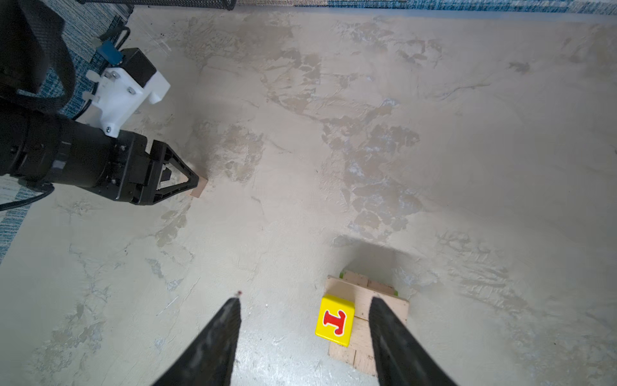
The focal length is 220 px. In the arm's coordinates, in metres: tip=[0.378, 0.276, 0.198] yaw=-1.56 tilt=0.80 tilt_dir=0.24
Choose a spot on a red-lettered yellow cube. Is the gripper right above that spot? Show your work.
Red-lettered yellow cube: at (335, 323)
Where the gripper would land: (331, 287)
Offset right in the picture ≈ 0.004 m
Offset up in the picture ≈ -0.026 m
Picture right, in the arm's axes = (cos(yaw), sin(yaw)) = (cos(-1.56), sin(-1.56)) = (0.011, -1.000)
Picture up, in the arm's axes = (-sin(yaw), cos(yaw)) = (1.000, 0.011)
Move = offset right × picture right + offset up × picture up = 0.004 × (0.011, -1.000) + (-0.026) × (1.000, 0.011) = (-0.026, -0.004) m
Goal = tip + move = (0.378, 0.276) + (-0.026, -0.004) = (0.352, 0.272) m
Length of the move = √((-0.026)² + (-0.004)²) = 0.026 m
Lined up (within 0.02 m)? 0.026 ≥ 0.02, so no
